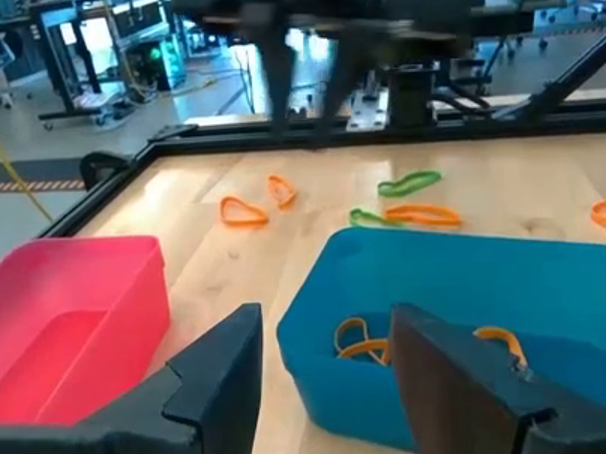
What would it take, sideways and vertically, for the arm to point at the red basket seen at 36,348? Roughly is fine.
left 202 millimetres, then down 145 millimetres
Sideways distance, fingertips to the blue basket seen at 576,295? Roughly is fine.
right 167 millimetres
Quick one: depth of the red basket seen at 36,348? Roughly is fine.
roughly 375 millimetres
